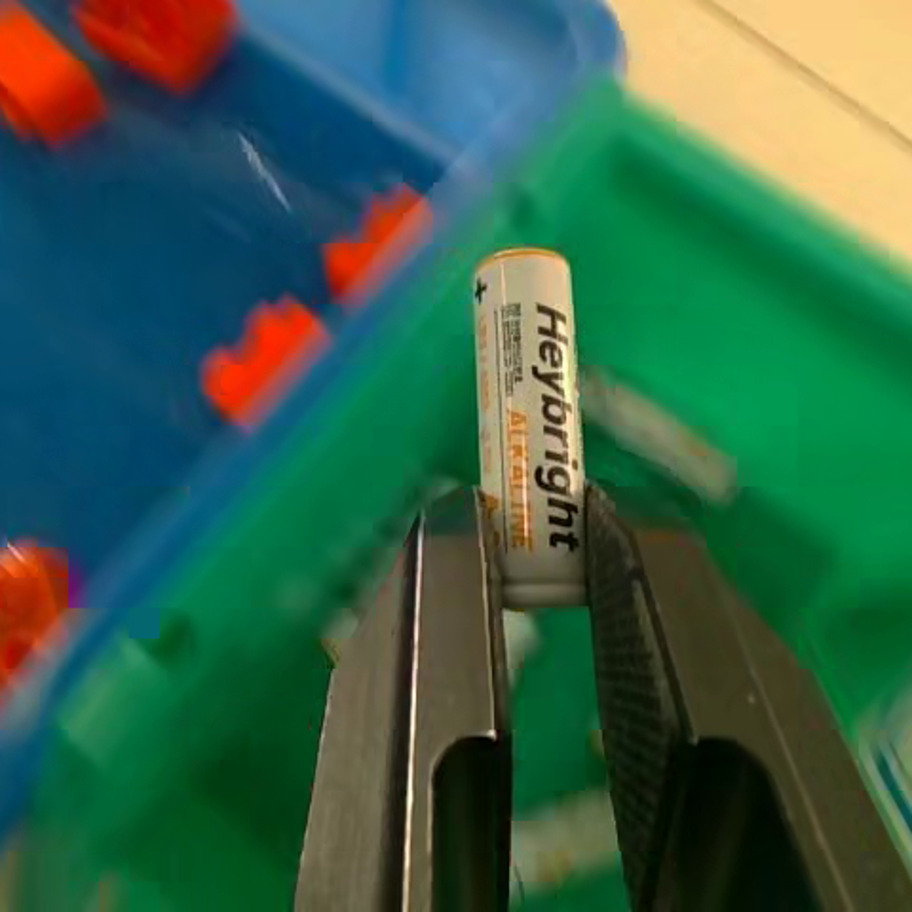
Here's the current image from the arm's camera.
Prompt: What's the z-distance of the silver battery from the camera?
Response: 9.9 centimeters

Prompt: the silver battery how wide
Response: 1.4 centimeters

